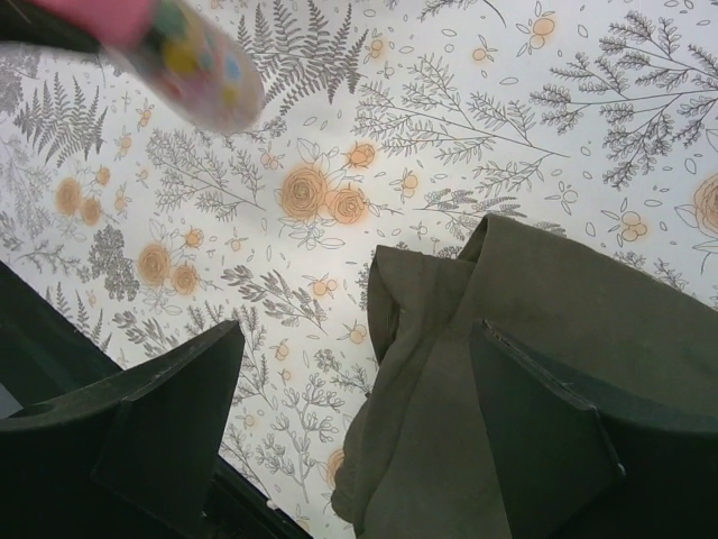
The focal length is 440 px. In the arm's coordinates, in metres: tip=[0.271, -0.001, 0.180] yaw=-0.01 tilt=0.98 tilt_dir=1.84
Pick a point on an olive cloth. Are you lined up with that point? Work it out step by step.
Olive cloth: pixel (417, 474)
Going straight down, the gripper lands at: (436, 316)
Offset right in the image: about -0.012 m
Offset up in the image: about -0.096 m
Image right, in the arm's axes = (cos(yaw), sin(yaw)) = (cos(-0.01), sin(-0.01)) = (1.000, -0.010)
Image up, in the arm's axes = (-sin(yaw), cos(yaw)) = (0.010, 1.000)
Move = offset right * image right + offset up * image up = -0.012 * (1.000, -0.010) + (-0.096) * (0.010, 1.000) = (-0.013, -0.096) m
Target = tip + move = (0.271, -0.001) + (-0.013, -0.096) = (0.258, -0.097) m
Length of the move = sqrt((-0.013)^2 + (-0.096)^2) = 0.097 m
Lined up (within 0.02 m)? 0.097 >= 0.02, so no
